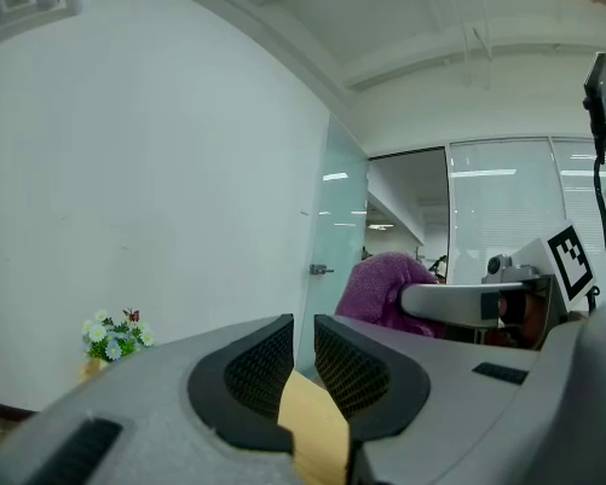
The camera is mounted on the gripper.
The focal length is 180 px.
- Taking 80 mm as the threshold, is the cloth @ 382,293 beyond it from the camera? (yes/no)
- Yes
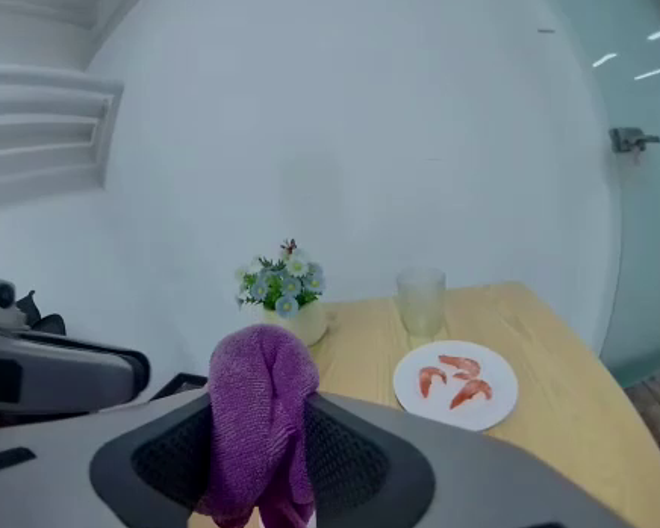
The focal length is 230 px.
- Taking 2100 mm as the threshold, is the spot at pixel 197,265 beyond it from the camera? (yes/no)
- No
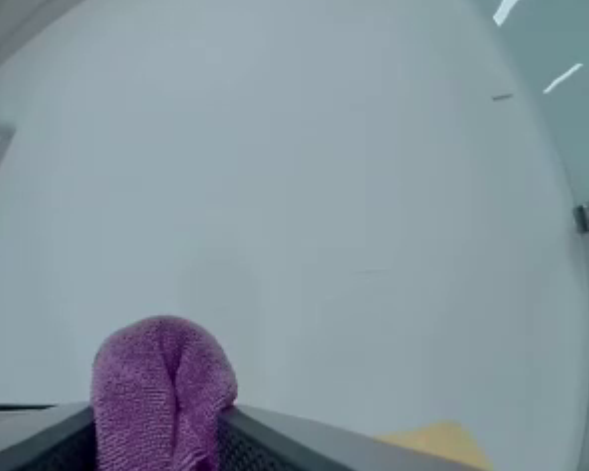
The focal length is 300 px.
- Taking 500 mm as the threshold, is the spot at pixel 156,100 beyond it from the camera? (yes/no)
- Yes
